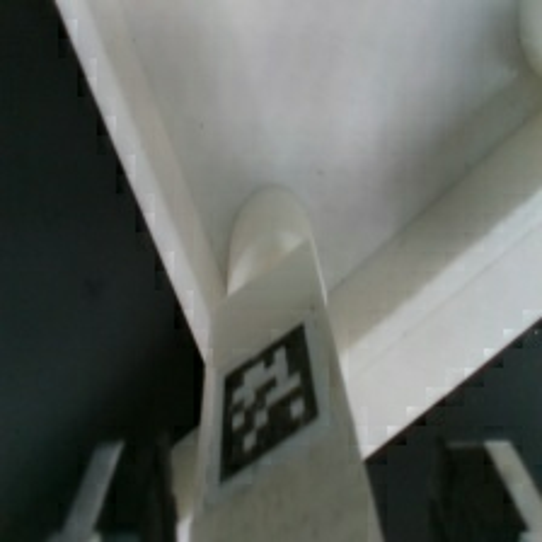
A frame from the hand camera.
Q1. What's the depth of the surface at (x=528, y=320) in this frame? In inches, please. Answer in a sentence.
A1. Looking through the camera, the surface at (x=528, y=320) is about 5.3 inches away.

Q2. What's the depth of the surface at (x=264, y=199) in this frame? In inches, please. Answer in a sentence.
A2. Looking through the camera, the surface at (x=264, y=199) is about 5.5 inches away.

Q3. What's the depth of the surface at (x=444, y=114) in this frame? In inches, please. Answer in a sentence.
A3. Looking through the camera, the surface at (x=444, y=114) is about 5.6 inches away.

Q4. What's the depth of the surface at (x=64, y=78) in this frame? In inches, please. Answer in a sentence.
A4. Looking through the camera, the surface at (x=64, y=78) is about 5.1 inches away.

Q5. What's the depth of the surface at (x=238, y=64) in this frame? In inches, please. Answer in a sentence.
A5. Looking through the camera, the surface at (x=238, y=64) is about 5.2 inches away.

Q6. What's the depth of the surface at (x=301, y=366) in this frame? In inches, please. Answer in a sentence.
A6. Looking through the camera, the surface at (x=301, y=366) is about 3.2 inches away.

